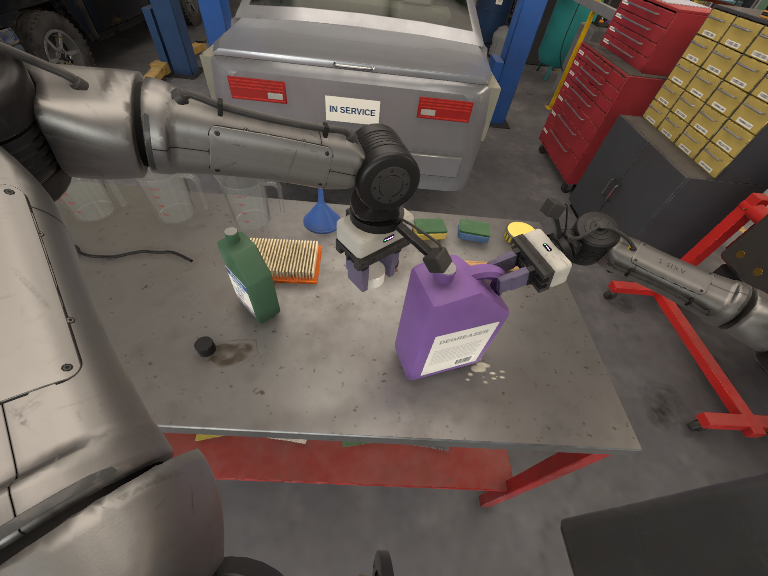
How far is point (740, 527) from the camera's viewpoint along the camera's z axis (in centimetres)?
11.8

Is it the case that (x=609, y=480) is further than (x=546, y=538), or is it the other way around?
(x=609, y=480)

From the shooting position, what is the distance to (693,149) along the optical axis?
1.868 meters

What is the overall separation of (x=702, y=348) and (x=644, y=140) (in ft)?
4.134

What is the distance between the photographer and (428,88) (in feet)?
5.779

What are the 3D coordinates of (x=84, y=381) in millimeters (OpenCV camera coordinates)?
(-146, 46, 161)

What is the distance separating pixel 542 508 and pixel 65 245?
5.537 ft

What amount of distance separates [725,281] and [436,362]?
467 mm

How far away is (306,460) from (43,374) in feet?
3.607

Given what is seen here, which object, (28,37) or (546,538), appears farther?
(28,37)

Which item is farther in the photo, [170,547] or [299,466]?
[299,466]

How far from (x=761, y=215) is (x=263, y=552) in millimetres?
2540

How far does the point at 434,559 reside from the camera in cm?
120.4

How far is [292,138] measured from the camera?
30.5 centimetres

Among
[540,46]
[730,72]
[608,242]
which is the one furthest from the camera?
[540,46]

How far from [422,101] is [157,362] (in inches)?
69.03

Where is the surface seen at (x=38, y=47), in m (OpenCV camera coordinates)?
(-2.924, -2.035, 2.792)

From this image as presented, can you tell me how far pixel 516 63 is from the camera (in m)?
3.318

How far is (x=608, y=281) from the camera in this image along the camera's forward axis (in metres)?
2.246

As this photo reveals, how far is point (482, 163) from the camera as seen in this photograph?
315.0 cm

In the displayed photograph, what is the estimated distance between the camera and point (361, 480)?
3.553ft

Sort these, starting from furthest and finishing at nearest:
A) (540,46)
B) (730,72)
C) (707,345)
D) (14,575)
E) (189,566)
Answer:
(540,46), (707,345), (730,72), (189,566), (14,575)

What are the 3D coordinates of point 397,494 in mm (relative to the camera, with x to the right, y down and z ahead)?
(54, 830, 1326)
